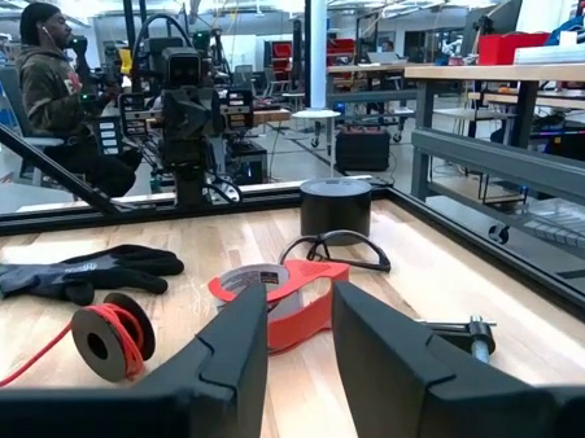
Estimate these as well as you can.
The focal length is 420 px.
To make space for a caption beside the grey-and-black work glove located at (126, 266), away from the black spool located at (334, 196), should the image be padded on the right or left edge? -> left
If the image were cropped to keep only x >= width / 2, would the dark round disc located at (118, 298) be cut out? -> yes
Suppose a sound pulse were emitted from the camera. Which would it hit later, the grey-and-black work glove located at (126, 266) or the dark round disc located at (118, 298)? -> the grey-and-black work glove
Which would a lidar pulse from the camera bounce back from sooner: the black spool located at (334, 196) or the red tape dispenser located at (300, 322)? -> the red tape dispenser
If a sheet slid horizontally across the camera's lens and covered the red tape dispenser located at (300, 322) before the grey-and-black work glove located at (126, 266), which side did it come in from, right or left? -> right
Would the dark round disc located at (118, 298) need a longer hook than the black spool located at (334, 196) to pull it in to the camera? -> no
